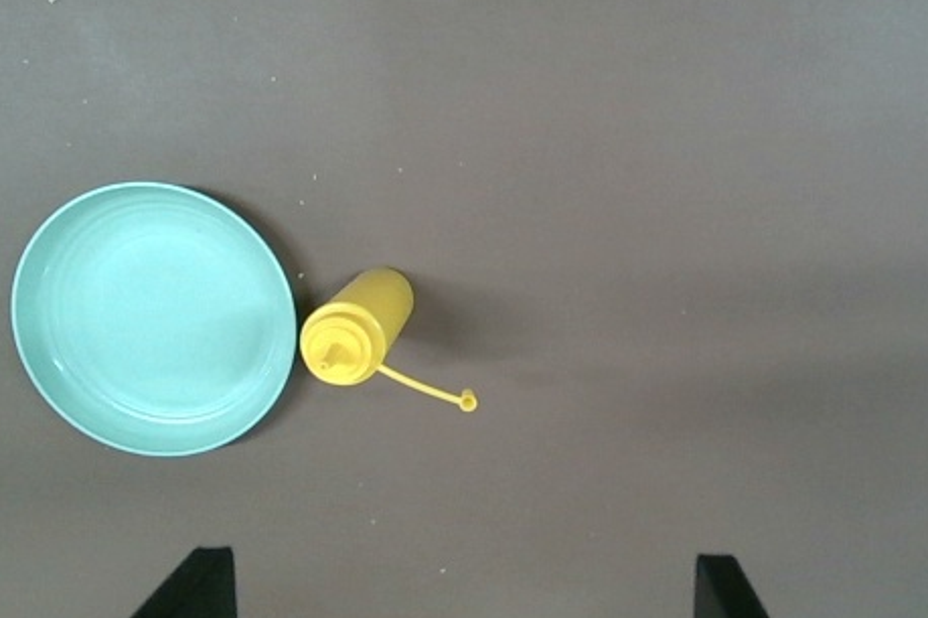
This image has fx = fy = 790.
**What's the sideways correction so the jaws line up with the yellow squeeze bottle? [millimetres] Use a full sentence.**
To line the gripper up with the yellow squeeze bottle, it needs to move 81 millimetres left.

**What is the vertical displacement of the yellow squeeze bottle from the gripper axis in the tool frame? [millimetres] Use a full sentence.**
In the wrist camera image, the vertical offset of the yellow squeeze bottle from the gripper's pointing line is 4 millimetres up.

